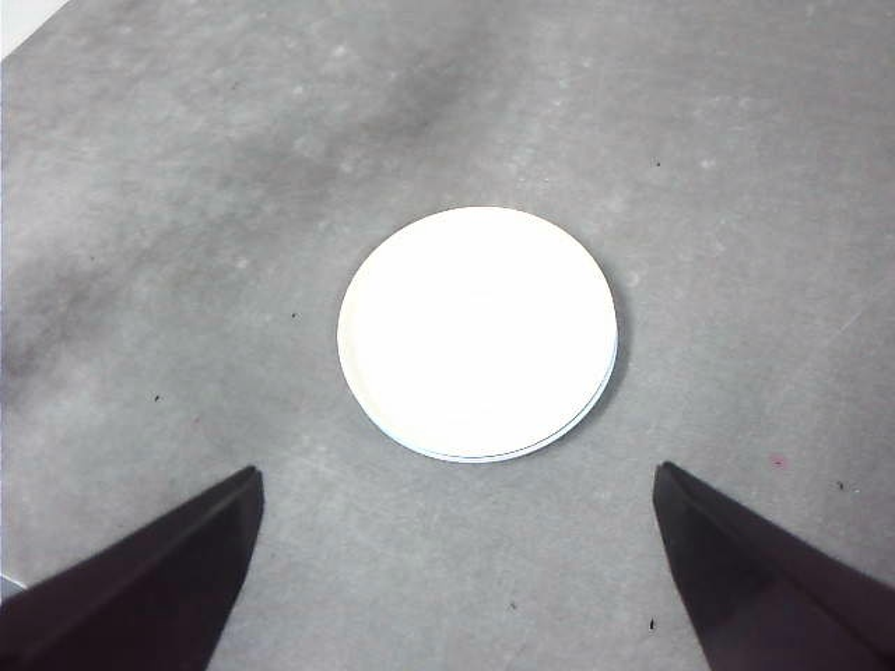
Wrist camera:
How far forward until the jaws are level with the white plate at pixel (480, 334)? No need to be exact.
0.35 m or so.
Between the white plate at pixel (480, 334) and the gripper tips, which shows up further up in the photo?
In the photo, the white plate at pixel (480, 334) appears further up.
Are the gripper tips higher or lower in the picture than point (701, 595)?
In the picture, the gripper tips appear higher than point (701, 595).
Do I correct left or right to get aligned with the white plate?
I'm going with right.
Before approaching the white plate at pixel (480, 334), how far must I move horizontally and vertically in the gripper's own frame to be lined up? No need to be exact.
It's 0.02 m right and 0.10 m down.
